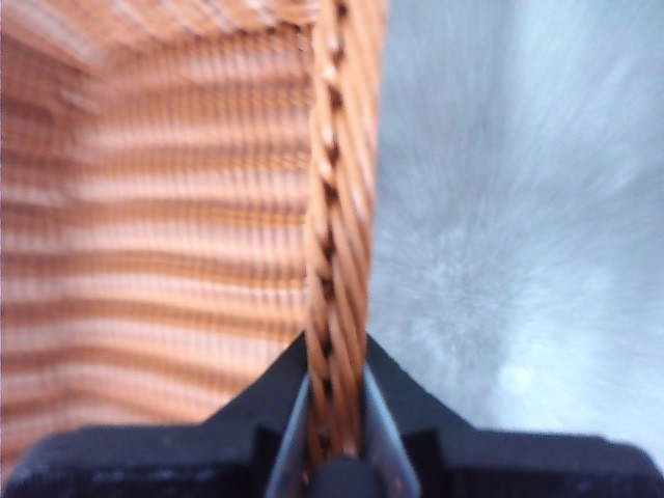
[request] At what distance from the camera does the spot at pixel x=282, y=86 appear, in centimeters? Round it. Write numbers in words.
[reply] twenty centimetres
[request] At what distance from the camera does the spot at pixel x=87, y=315 appear, in centimeters? Round it. Write numbers in words.
[reply] twenty-three centimetres
[request] At what distance from the camera does the spot at pixel x=92, y=43 appear, in centimeters? Round it. Write numbers in words.
[reply] twenty-two centimetres
[request] At what distance from the camera does the spot at pixel x=140, y=326 appear, in centimeters? Round it. Write numbers in words.
[reply] twenty-three centimetres
[request] At what distance from the camera does the spot at pixel x=127, y=366 appear, in centimeters? Round it. Write numbers in words.
[reply] twenty-three centimetres
[request] At what distance from the camera does the spot at pixel x=154, y=231 appear, in centimeters? Round it. Write numbers in words.
[reply] twenty-two centimetres
[request] Estimate how far the spot at pixel x=92, y=43 lies from the spot at pixel x=282, y=86 in the physical scene. (in centimeters) Round it. Write numbers in words.
[reply] ten centimetres
[request] How far does the camera sit from the spot at pixel x=581, y=144, in centimeters? Round it. Write numbers in words.
[reply] seventeen centimetres
